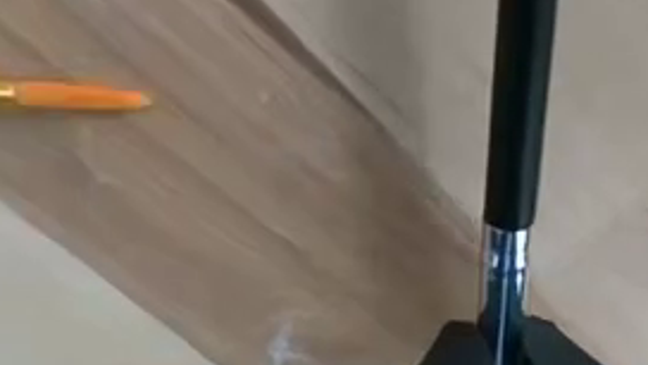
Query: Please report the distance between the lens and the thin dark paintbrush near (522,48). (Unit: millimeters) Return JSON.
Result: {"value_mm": 87}
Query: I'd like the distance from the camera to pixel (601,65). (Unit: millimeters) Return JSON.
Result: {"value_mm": 95}
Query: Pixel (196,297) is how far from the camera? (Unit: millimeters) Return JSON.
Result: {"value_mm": 113}
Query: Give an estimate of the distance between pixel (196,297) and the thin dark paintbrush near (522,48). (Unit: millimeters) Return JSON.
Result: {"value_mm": 58}
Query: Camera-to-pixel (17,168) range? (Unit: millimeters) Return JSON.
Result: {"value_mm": 106}
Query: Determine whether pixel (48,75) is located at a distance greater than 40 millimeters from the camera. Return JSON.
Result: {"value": true}
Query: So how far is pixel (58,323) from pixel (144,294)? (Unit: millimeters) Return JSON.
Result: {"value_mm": 14}
